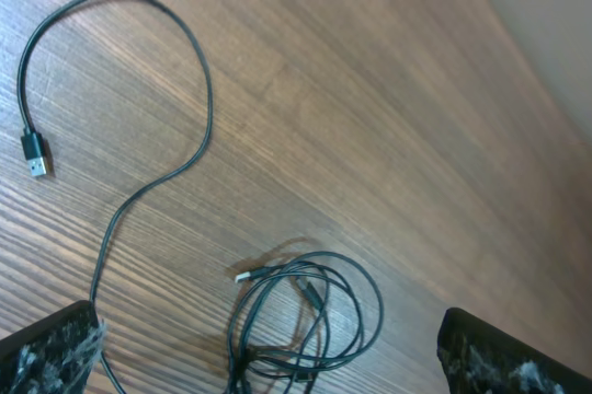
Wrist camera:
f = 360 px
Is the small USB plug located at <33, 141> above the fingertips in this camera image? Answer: Yes
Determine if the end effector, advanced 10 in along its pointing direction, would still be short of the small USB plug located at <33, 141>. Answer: No
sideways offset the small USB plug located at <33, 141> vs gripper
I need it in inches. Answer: left: 6.6
